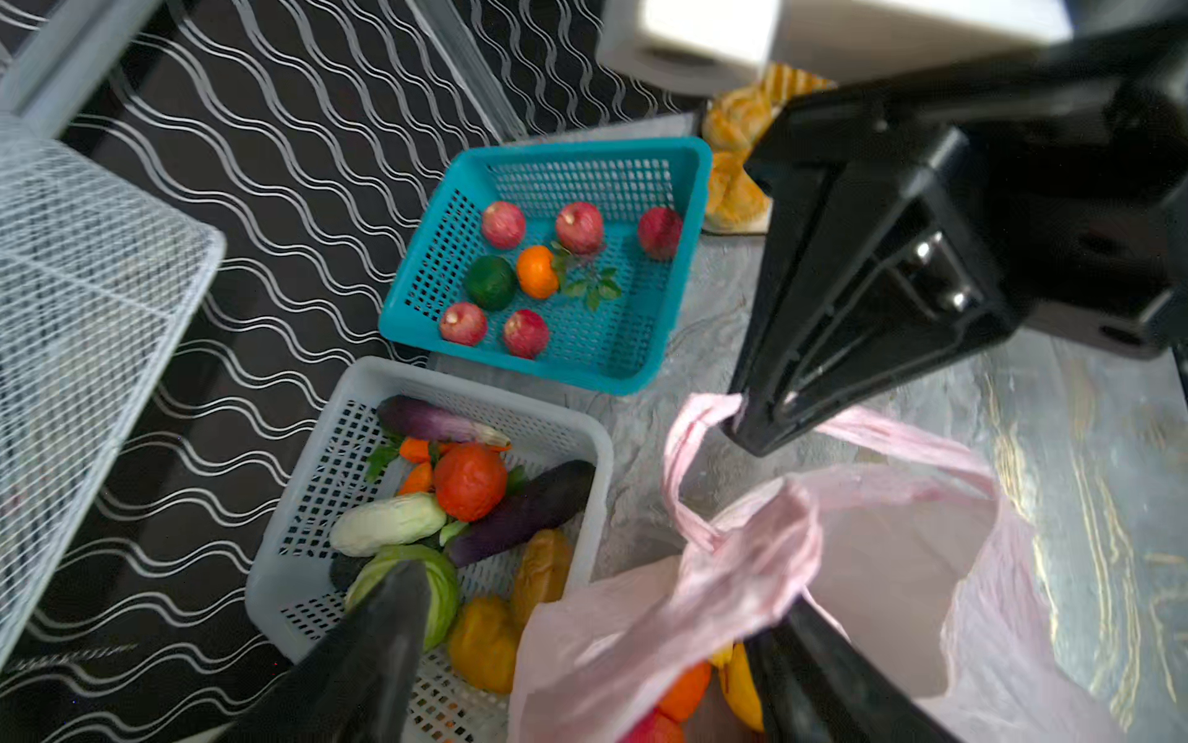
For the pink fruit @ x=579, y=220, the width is fifty-nine millimetres.
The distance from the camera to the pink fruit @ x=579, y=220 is five hundred six millimetres.
